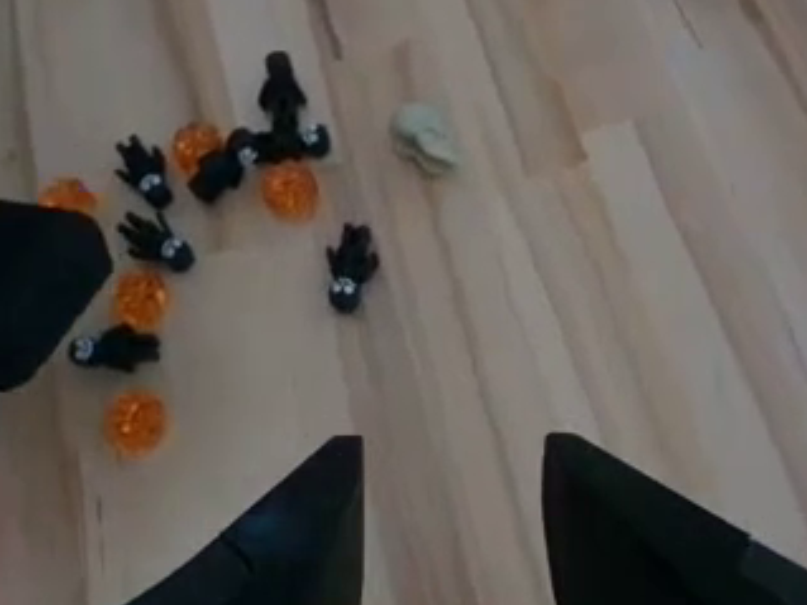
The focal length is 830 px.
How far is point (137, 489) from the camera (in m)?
0.317
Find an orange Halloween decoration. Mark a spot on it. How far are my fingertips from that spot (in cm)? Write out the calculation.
Where the fingertips would meet: at (450, 470), depth: about 10.9 cm
Orange Halloween decoration: at (140, 421), depth: about 32.3 cm
Ahead = object depth - fingertip depth = 32.3 - 10.9 = 21.4 cm
Right of the fingertips: about -10.0 cm
Down from the fingertips: about 1.8 cm
Straight-line distance = sqrt(ahead^2 + right^2 + down^2) = sqrt(21.4^2 + (-10.0)^2 + 1.8^2) = 23.7 cm
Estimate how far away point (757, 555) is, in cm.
7.2
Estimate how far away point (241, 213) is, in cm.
35.2
